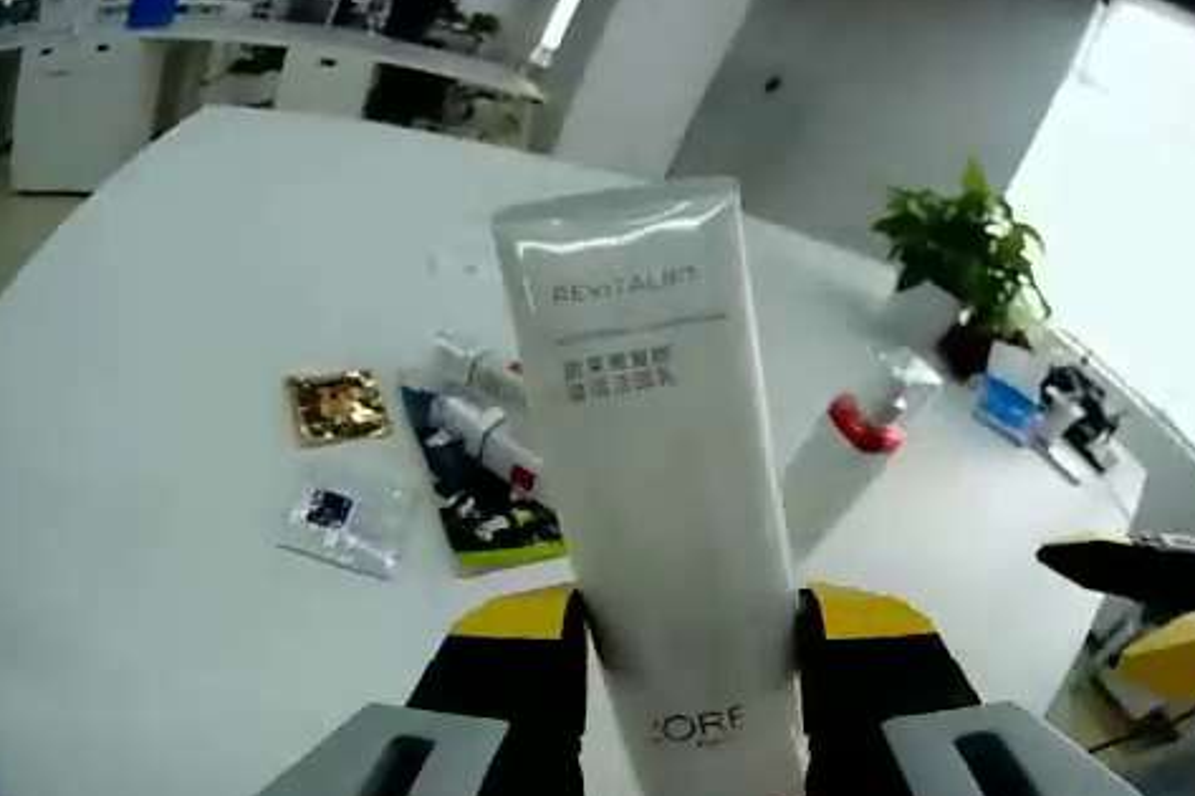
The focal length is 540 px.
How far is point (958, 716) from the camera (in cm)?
5.5
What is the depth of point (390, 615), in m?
0.200
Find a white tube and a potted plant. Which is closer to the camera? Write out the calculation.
White tube: pixel (627, 281), depth ≈ 9.3 cm
Potted plant: pixel (963, 251), depth ≈ 85.2 cm
Comparison: 9.3 < 85.2
Closer to the camera: white tube
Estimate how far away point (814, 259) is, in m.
1.237
